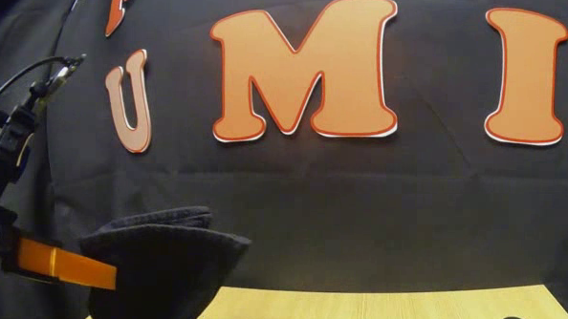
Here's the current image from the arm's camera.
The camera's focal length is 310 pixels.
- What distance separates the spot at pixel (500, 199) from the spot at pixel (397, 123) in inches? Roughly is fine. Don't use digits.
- ten inches
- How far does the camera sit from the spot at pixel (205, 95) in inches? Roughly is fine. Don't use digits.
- twenty-four inches
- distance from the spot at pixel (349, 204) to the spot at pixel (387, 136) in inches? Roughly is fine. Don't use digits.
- six inches
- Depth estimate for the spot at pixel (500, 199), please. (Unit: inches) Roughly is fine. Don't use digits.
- eighteen inches
